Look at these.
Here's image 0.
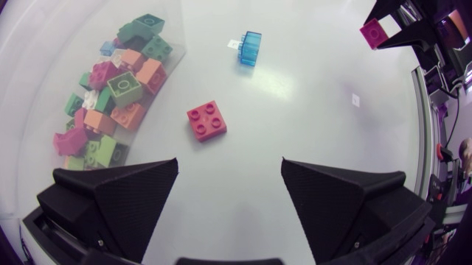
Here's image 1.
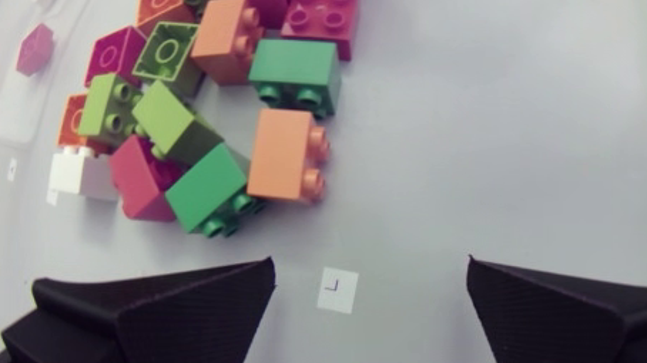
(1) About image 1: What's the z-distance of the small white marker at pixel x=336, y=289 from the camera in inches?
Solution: 5.2 inches
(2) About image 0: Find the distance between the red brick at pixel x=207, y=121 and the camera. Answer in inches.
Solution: 6.4 inches
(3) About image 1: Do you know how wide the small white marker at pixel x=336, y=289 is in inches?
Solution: 0.6 inches
